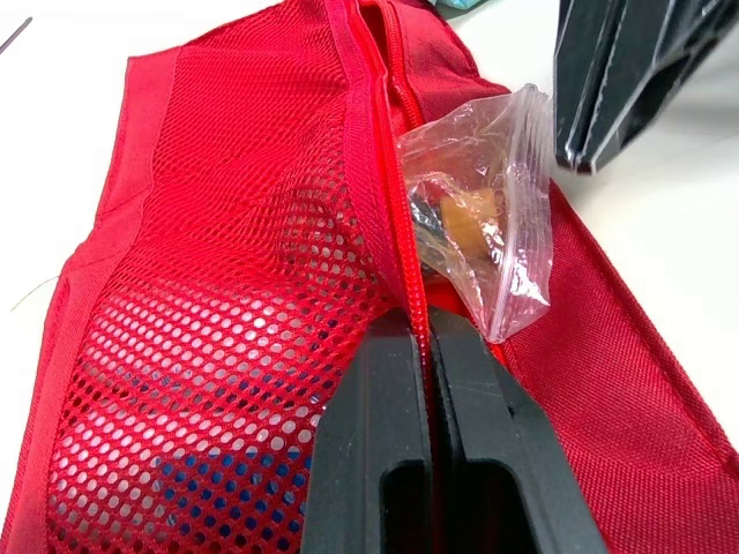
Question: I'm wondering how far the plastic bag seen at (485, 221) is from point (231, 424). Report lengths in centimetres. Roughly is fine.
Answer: Approximately 7 cm

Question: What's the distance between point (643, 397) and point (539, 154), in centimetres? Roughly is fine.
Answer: Approximately 7 cm

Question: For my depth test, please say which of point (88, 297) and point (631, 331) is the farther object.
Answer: Point (88, 297)

